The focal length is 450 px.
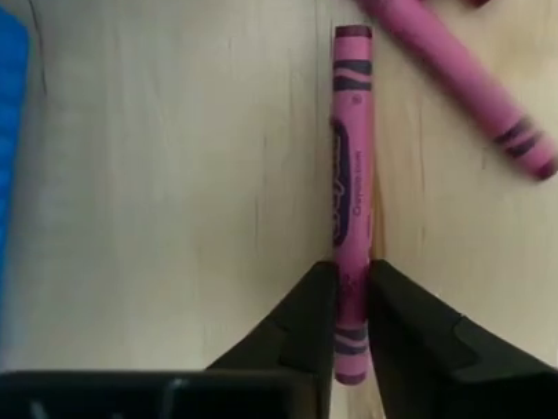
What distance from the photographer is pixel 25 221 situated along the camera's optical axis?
111mm

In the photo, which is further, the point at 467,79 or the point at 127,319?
the point at 127,319

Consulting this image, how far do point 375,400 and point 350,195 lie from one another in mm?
54

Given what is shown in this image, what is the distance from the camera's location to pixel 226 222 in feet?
0.347

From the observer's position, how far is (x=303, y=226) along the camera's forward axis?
0.104 metres

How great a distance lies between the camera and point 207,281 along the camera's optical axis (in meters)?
0.109

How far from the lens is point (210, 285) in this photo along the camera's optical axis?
0.358ft

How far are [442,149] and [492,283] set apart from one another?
0.111ft

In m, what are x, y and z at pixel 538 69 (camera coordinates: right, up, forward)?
(0.056, 0.030, 0.091)

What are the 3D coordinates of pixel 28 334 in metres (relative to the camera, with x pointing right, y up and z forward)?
(-0.063, -0.031, 0.117)

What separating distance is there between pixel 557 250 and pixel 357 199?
0.049 m

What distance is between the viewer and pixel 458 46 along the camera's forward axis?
0.090 m

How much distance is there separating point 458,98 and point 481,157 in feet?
0.047

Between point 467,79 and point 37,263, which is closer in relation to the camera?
point 467,79

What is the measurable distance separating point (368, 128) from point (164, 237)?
0.176 feet

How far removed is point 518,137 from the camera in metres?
0.093

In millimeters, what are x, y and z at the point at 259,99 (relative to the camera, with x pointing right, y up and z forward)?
(-4, 24, 99)

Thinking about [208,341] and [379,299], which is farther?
[208,341]

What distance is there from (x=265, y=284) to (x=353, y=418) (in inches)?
1.62

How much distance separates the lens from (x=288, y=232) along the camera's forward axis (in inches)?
4.11

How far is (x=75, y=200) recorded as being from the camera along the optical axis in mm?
109
